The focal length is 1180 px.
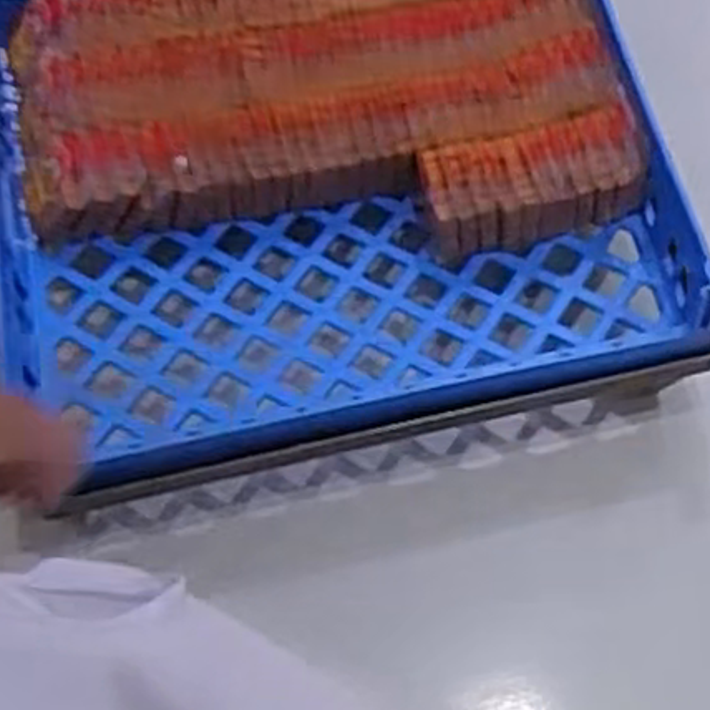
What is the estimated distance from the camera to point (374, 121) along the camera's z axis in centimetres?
144.1

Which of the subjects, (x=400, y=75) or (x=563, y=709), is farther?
(x=400, y=75)

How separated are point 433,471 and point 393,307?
0.20 meters

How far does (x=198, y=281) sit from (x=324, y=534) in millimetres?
356

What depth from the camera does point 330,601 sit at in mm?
1325

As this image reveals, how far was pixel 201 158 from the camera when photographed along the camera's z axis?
143.3 cm

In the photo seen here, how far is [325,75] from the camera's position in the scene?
147.1 centimetres

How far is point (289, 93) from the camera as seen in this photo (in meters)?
1.46

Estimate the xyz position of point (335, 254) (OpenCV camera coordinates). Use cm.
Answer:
(-2.1, -12.3, 149.4)

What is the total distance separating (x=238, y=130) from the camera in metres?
1.44

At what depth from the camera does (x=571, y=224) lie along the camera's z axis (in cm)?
138.5

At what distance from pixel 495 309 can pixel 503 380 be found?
0.14 meters

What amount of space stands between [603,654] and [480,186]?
1.828ft

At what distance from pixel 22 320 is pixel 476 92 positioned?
58.6 cm

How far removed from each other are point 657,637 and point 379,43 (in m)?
0.79

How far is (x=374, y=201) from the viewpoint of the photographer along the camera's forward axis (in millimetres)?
1462

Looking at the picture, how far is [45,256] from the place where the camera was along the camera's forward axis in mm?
1446

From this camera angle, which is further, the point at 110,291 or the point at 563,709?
the point at 110,291

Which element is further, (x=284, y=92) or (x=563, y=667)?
(x=284, y=92)

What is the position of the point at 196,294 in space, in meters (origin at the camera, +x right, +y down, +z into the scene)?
(-0.186, -0.070, 1.461)

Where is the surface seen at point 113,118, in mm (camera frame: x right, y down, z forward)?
(-278, -274, 1461)
